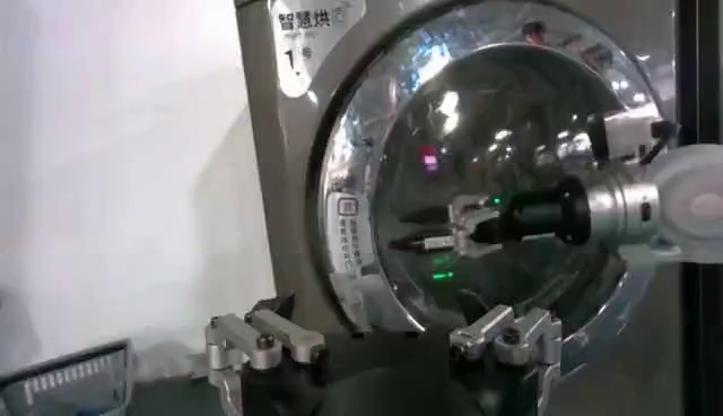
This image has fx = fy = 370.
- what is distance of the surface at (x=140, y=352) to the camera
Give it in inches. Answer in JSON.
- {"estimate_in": 49.1}
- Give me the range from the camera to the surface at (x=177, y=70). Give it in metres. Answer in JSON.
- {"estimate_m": 1.154}
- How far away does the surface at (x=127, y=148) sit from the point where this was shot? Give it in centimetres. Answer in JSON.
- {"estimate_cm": 115.7}
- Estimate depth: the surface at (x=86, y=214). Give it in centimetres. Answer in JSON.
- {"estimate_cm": 116.2}
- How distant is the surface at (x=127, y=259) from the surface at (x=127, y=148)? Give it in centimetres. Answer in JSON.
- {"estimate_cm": 35.6}
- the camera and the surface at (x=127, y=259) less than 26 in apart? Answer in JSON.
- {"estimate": false}
